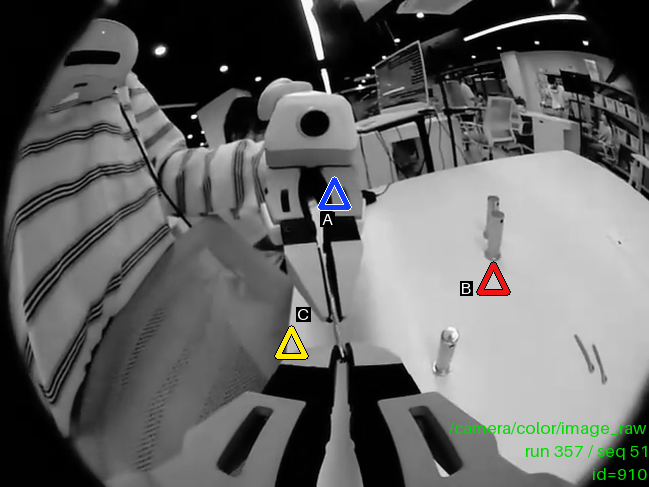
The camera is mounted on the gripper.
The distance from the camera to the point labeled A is 16.0 cm.
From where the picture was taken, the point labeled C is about 23.8 cm away.
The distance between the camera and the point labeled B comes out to 21.0 cm.
